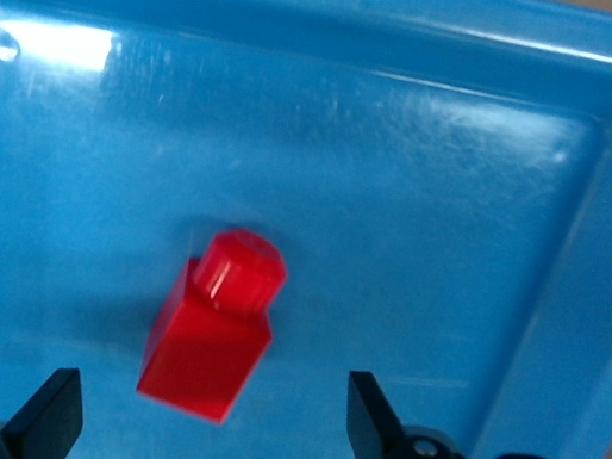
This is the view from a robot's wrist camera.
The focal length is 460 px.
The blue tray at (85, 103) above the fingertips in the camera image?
Yes.

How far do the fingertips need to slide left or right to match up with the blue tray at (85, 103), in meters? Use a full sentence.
Measured left/right from the fingertips, the blue tray at (85, 103) sits 0.039m to the left.

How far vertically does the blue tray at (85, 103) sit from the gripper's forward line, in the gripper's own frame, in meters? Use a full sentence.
The TCP, moving up or down in the tool frame to center on the blue tray at (85, 103), needs to go 0.102m up.

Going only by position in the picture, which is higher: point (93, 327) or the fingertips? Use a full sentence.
Point (93, 327) is higher in the picture.

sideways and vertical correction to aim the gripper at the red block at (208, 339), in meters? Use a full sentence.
Along its own axes, the gripper should go toward the red block at (208, 339) by 0.000m to the left and 0.028m up.

